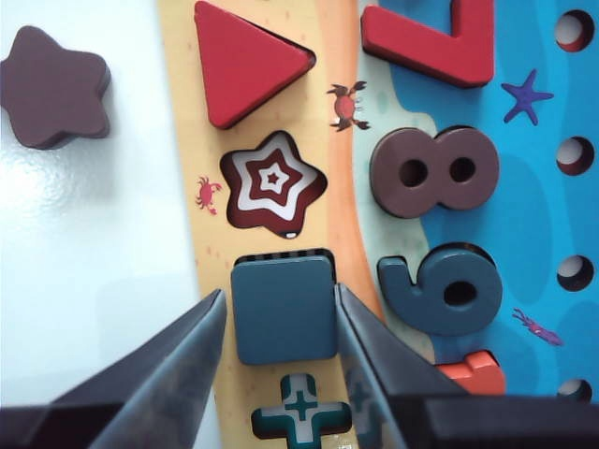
I'd like the distance from the camera to the cube at [284, 310]. (in metres) Just the number. -> 0.138
Determine whether point [263, 380] is located at a distance greater than 0.09 m from the camera. Yes or no? -> yes
Compute the norm of the vector from the cube at [284, 310] to point [71, 383]. (in metres) Just the number. -> 0.086
How far is point [187, 296] to point [263, 380] in metres? Just the number. -> 0.041
I want to know how far point [71, 383] is from the camera. (in metres) Just the number. -> 0.155
how far between point [516, 180] and point [454, 279]
(in metres) Just the number. -> 0.038
Compute the depth of point [187, 296] in camera coordinates. (in metres) Just the number. -> 0.151
